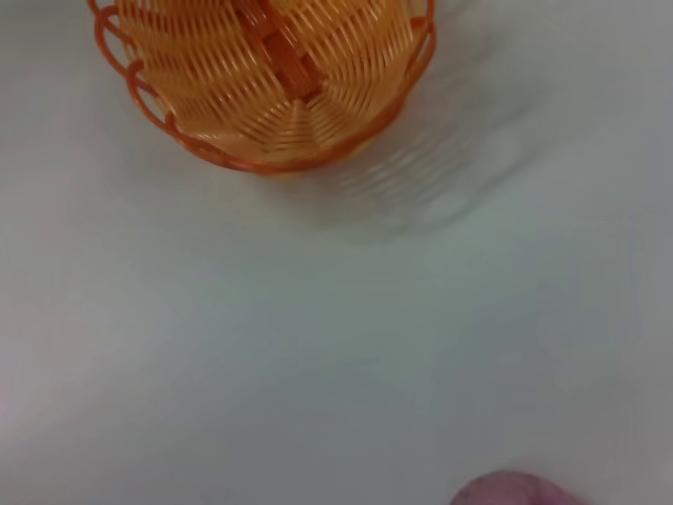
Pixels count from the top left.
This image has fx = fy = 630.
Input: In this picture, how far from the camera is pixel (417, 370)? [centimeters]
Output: Roughly 23.4 centimetres.
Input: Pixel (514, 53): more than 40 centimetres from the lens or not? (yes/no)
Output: No.
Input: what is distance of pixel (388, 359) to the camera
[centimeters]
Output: Roughly 23.7 centimetres.
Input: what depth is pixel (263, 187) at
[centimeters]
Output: Roughly 27.0 centimetres.
